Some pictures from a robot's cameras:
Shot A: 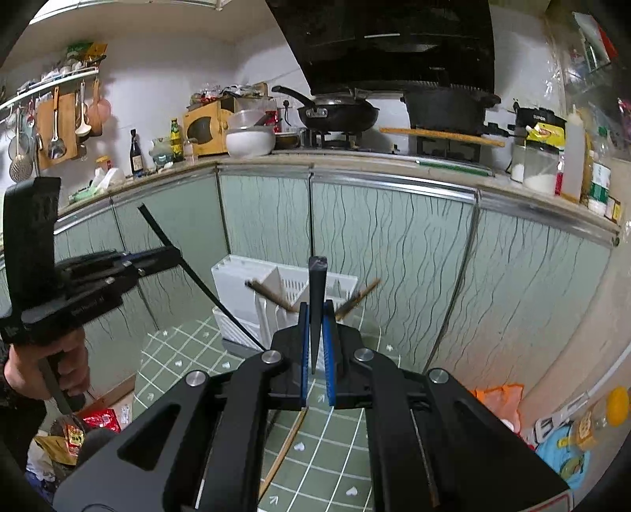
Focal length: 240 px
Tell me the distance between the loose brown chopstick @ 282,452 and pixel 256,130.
874mm or so.
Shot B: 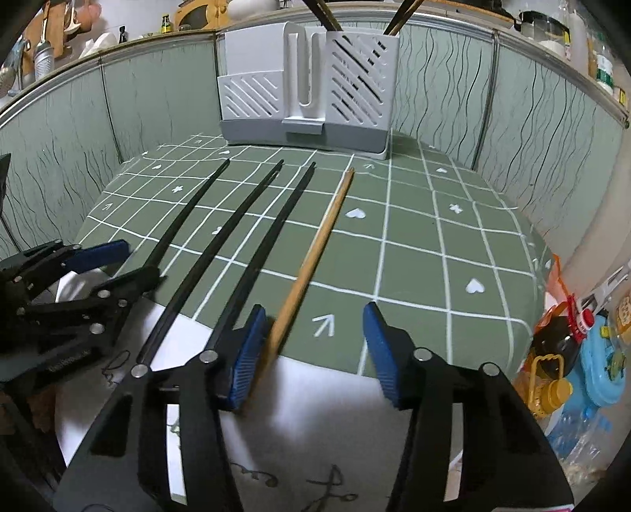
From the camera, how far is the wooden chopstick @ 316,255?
The wooden chopstick @ 316,255 sits about 160mm away.
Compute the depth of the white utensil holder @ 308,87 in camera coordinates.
Roughly 250mm from the viewpoint.
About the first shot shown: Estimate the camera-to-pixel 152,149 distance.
Approximately 1027mm.
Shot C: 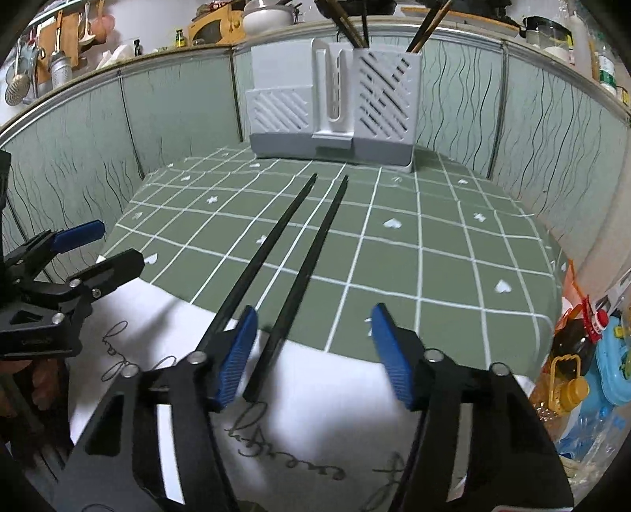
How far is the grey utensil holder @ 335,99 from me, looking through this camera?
Somewhere near 267mm.
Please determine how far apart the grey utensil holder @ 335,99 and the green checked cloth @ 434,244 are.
221mm or so.
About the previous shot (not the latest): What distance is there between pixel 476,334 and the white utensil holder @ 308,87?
About 305mm apart.
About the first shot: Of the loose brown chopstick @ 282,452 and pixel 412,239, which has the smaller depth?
The loose brown chopstick @ 282,452 is closer to the camera.
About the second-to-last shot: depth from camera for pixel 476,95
Pixel 476,95 sits about 376mm away.
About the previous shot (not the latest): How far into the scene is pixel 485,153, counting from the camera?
I'd say 441mm.
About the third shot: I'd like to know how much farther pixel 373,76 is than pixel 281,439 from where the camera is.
Pixel 373,76 is 143mm farther back.
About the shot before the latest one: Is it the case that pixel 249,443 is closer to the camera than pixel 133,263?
Yes
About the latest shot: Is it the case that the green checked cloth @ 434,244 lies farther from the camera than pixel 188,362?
Yes
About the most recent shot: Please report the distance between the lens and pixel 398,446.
77mm.
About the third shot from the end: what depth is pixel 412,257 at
586mm or so.
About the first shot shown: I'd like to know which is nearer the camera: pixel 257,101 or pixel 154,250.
Pretty sure it's pixel 154,250.
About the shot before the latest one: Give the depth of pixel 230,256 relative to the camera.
It's 162mm away.
